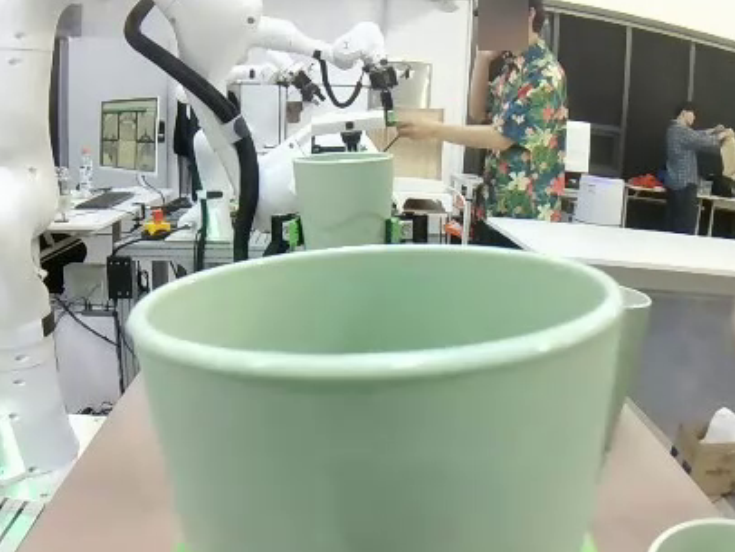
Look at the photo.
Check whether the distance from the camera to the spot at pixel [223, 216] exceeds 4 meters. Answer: no
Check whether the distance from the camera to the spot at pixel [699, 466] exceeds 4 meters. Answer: no
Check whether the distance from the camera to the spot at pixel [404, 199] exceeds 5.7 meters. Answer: no
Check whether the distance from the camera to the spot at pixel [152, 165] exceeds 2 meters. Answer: yes
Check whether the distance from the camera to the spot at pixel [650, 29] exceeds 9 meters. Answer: no
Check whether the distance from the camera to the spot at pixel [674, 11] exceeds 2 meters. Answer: yes
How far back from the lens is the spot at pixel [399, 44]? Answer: approx. 5.49 meters
